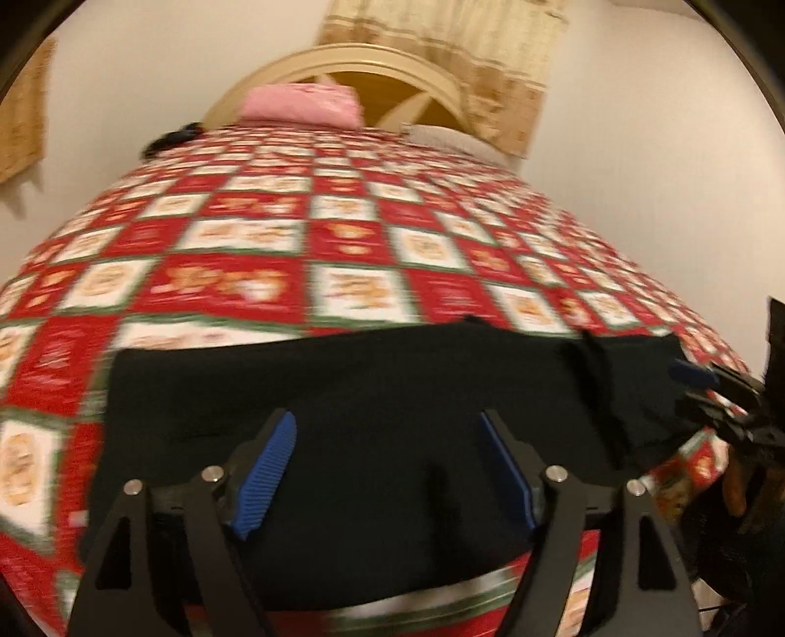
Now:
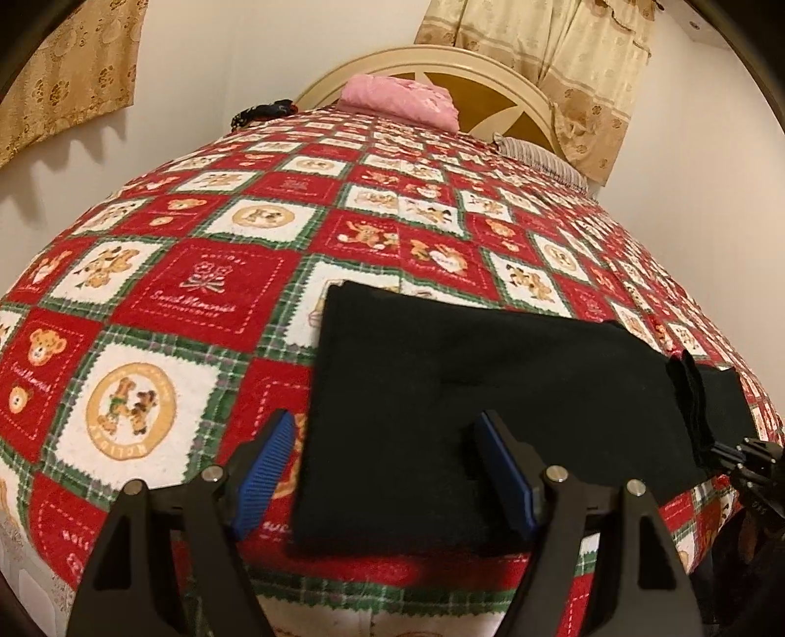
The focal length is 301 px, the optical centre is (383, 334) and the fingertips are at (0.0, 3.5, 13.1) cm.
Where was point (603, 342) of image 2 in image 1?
[436, 347]
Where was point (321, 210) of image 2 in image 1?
[154, 260]
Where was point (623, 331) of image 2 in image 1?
[478, 325]
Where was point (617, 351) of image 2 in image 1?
[463, 352]
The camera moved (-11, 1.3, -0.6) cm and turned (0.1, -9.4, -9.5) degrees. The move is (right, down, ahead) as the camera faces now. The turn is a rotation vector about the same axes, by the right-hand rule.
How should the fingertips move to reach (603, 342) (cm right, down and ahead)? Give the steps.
Match in image 1: (436, 347)
Lens distortion: too large to triangulate
Estimated depth ≈ 18.9 cm
Right of the camera ≈ 17.2 cm
Down from the camera ≈ 0.6 cm
From the fingertips = (right, down, depth) − fingertips = (17.2, 0.6, 18.9) − (0.0, 3.5, 13.1) = (17.2, -2.9, 5.8) cm
Between the fingers? no
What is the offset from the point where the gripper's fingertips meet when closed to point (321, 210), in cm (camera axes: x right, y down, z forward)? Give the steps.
Match in image 1: (154, 260)
Lens distortion: too large to triangulate
Estimated depth ≈ 26.4 cm
Right of the camera ≈ -5.9 cm
Down from the camera ≈ -11.8 cm
From the fingertips = (right, down, depth) − fingertips = (-5.9, -11.8, 26.4) − (0.0, 3.5, 13.1) = (-5.9, -15.3, 13.3) cm
Between the fingers? no
